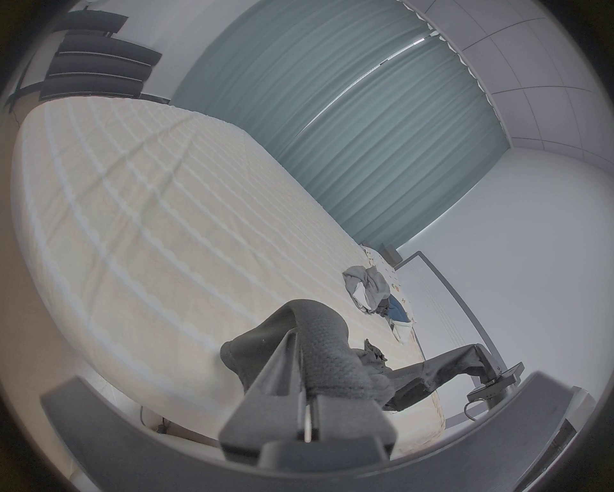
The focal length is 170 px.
Estimate depth: point (316, 291). In meters, please.
Answer: 0.48 m.
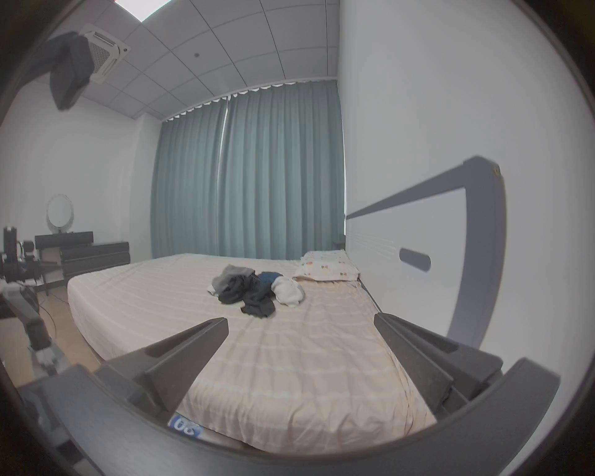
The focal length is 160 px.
Estimate depth: point (332, 210). In meters, please.
Answer: 1.92 m.
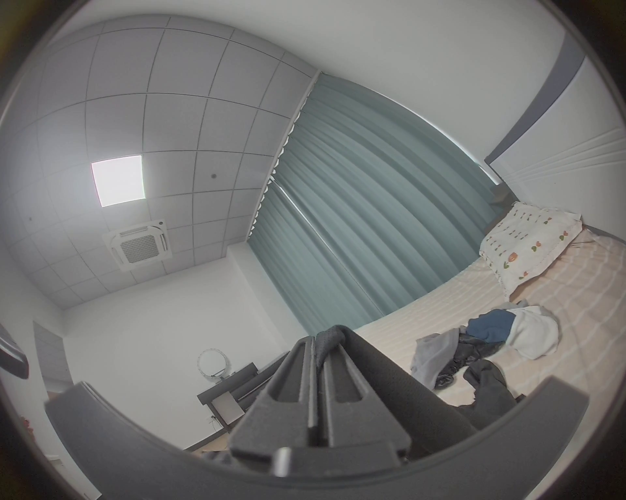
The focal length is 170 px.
Estimate depth: point (292, 218). In meters, please.
Answer: 2.47 m.
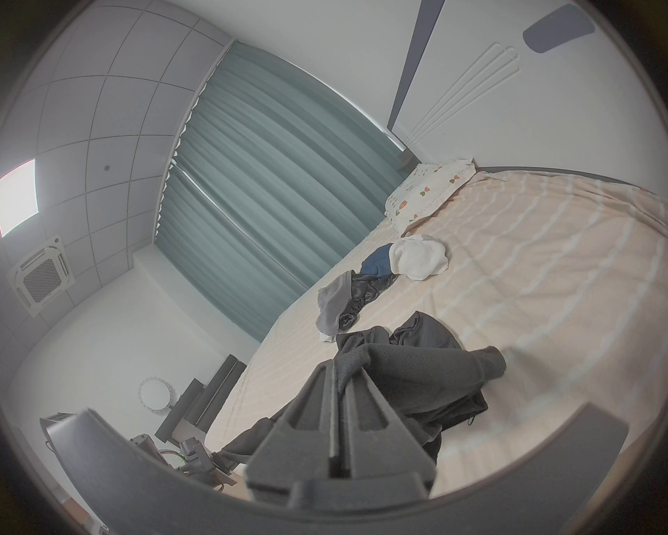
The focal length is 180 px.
Estimate depth: point (232, 153). In meters, please.
Answer: 1.56 m.
